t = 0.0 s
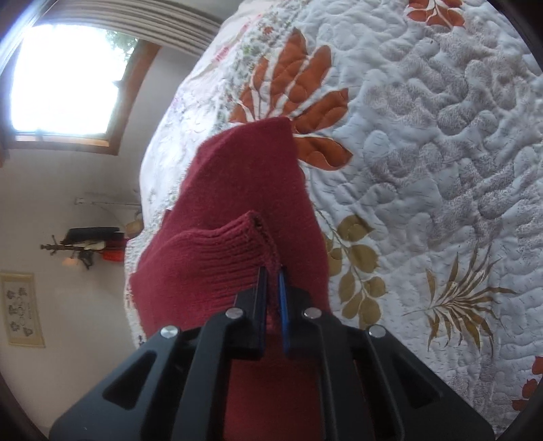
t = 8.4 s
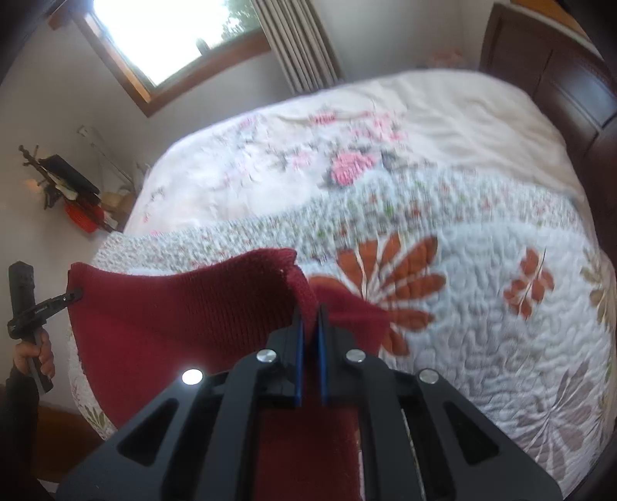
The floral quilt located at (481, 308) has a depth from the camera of 20.2 centimetres.
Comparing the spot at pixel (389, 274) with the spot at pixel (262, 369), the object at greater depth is the spot at pixel (389, 274).
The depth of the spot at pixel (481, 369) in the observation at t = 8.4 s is 18.6 centimetres.
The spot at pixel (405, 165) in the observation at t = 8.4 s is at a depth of 50.6 centimetres.
